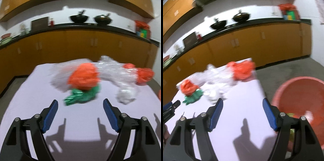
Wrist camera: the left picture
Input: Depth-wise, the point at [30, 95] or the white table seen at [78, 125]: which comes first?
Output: The white table seen at [78, 125]
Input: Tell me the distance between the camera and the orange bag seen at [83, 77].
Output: ~6.7 inches
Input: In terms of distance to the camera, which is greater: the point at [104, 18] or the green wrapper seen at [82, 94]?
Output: The point at [104, 18]
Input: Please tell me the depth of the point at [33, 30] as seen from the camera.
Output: ~42.2 inches
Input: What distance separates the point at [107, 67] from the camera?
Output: ~10.7 inches
